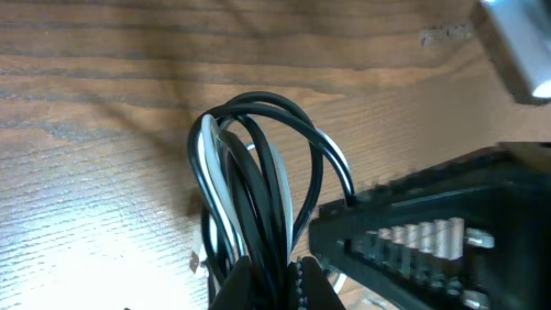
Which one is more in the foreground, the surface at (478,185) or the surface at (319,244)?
That's the surface at (478,185).

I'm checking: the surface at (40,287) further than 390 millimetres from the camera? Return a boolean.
False

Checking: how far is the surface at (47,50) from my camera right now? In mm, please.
Close to 188 millimetres.

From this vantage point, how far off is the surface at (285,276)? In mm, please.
Roughly 89 millimetres from the viewpoint.

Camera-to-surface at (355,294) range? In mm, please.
It's about 331 millimetres away.

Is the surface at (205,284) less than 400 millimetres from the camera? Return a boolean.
True

